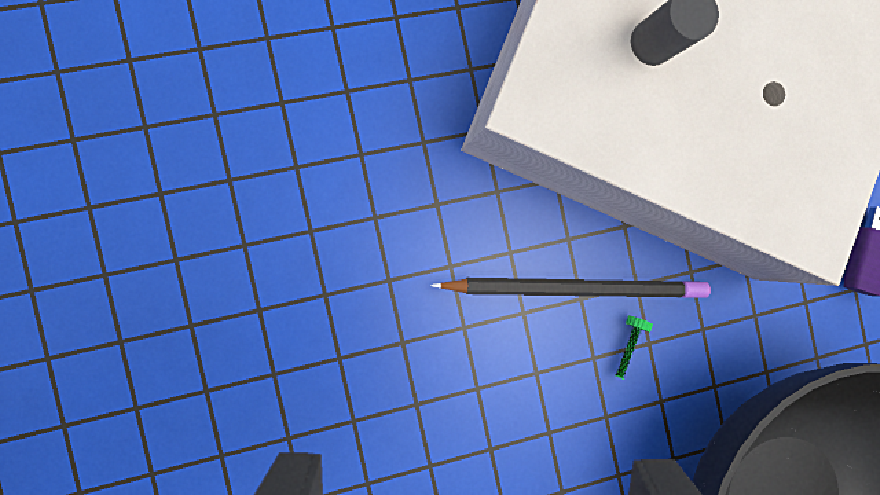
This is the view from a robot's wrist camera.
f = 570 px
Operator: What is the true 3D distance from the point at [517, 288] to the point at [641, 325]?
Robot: about 62 mm
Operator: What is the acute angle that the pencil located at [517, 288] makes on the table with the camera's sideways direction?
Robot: about 1°
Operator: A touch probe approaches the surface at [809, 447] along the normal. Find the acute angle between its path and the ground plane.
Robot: about 88°
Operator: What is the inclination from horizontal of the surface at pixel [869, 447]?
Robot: about 36°
